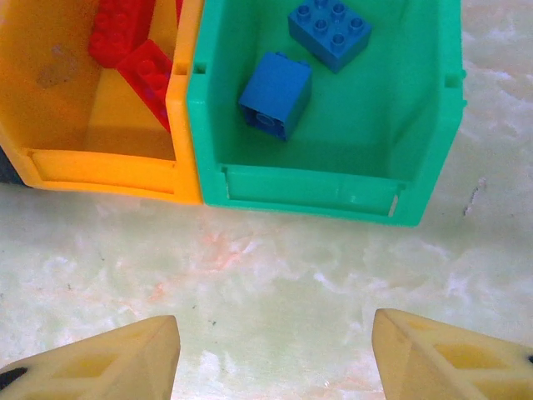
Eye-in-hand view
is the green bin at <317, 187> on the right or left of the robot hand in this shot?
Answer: Right.
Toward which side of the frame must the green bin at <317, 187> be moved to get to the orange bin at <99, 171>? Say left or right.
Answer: Left.
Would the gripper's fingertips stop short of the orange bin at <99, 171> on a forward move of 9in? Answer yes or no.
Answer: No.
